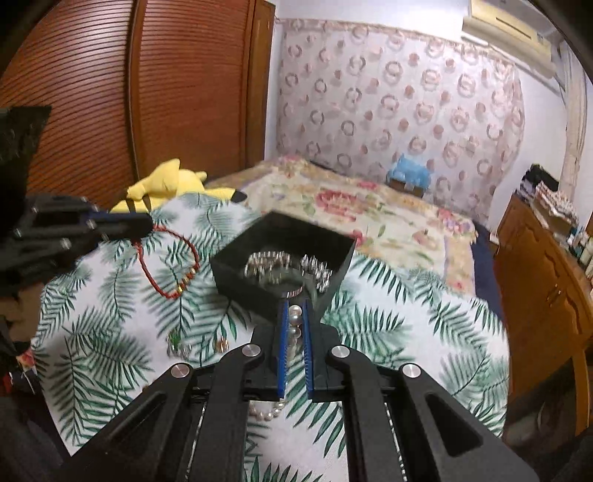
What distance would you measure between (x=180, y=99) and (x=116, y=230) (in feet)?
3.435

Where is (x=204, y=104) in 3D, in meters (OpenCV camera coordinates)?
(-0.465, -0.743, 0.924)

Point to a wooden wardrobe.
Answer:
[111, 93]

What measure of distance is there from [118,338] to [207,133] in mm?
1146

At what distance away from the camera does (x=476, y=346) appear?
0.210m

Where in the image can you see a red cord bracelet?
(171, 267)

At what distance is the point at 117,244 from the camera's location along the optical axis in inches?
12.89

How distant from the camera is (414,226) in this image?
1.005 metres

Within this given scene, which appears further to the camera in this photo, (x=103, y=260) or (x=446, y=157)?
(x=446, y=157)

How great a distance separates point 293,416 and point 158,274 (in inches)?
10.04

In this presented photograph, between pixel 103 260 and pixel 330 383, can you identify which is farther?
pixel 103 260

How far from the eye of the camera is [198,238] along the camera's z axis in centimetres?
35.3

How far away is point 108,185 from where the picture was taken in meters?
0.698

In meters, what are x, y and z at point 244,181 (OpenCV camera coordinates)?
(-0.262, -0.352, 1.115)

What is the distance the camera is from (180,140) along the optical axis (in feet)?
2.996

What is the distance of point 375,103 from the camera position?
157.1 cm

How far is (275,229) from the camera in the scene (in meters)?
0.329

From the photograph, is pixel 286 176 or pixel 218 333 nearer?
pixel 218 333

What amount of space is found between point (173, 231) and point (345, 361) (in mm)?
379
